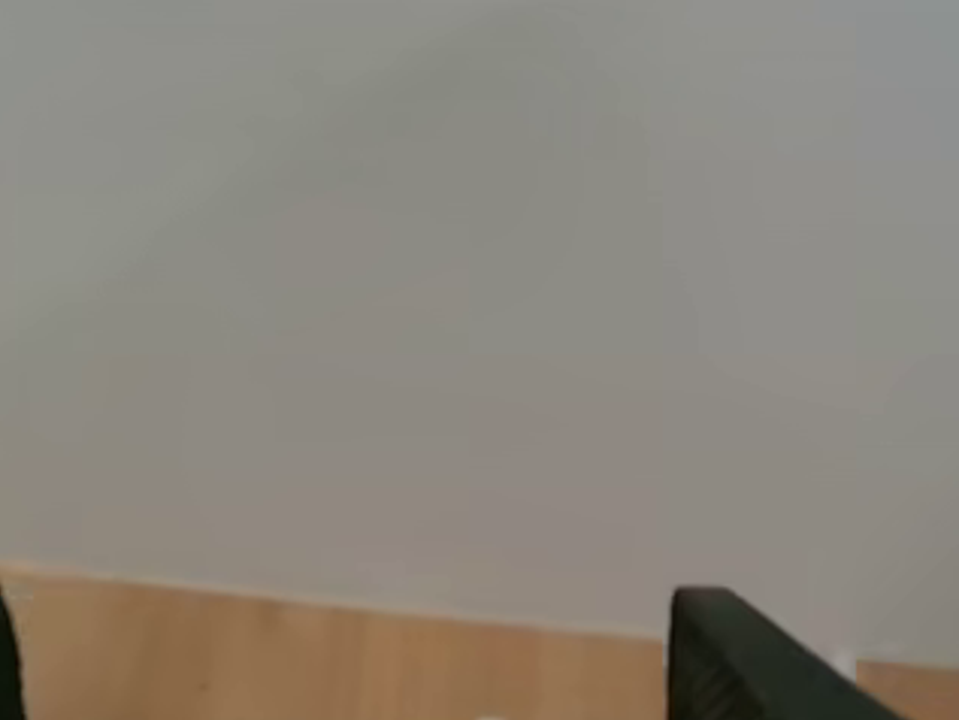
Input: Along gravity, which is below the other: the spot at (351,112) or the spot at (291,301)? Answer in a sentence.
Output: The one that's lower is the spot at (291,301).
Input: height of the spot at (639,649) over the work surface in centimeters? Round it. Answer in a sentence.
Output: The spot at (639,649) is 0 cm above the work surface.
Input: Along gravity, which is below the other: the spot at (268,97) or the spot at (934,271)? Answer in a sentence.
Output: Of the spot at (268,97) and the spot at (934,271), the spot at (934,271) is lower.
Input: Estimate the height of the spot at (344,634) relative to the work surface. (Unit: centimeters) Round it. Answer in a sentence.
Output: Relative to the work surface, the height of the spot at (344,634) is 0 cm.
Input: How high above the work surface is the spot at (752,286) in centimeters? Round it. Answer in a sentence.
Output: Measured up from the work surface, the spot at (752,286) is at 20 cm.
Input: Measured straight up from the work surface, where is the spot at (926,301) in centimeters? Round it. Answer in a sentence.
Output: Relative to the work surface, the height of the spot at (926,301) is 20 cm.
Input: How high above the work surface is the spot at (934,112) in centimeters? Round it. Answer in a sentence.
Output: The spot at (934,112) is 27 cm above the work surface.
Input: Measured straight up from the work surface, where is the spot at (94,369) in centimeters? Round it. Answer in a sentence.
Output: Relative to the work surface, the height of the spot at (94,369) is 13 cm.
